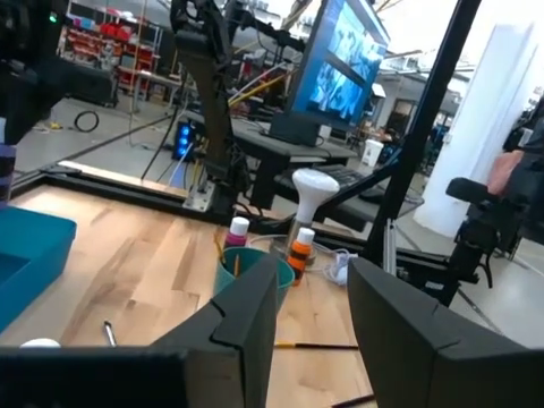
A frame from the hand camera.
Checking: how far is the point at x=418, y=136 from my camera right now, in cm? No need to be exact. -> about 79 cm
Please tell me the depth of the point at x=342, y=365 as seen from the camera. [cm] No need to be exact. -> about 47 cm
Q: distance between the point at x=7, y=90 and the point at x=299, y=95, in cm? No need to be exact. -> about 87 cm
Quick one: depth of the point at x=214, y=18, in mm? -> about 576 mm
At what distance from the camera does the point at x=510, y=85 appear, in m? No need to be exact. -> about 3.43 m
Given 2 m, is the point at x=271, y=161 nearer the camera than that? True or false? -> true
